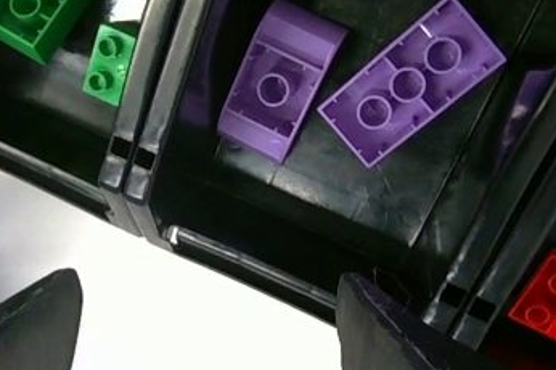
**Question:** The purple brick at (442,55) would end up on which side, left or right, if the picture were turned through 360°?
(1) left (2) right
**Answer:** 2

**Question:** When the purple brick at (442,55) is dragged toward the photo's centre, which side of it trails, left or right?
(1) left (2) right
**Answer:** 2

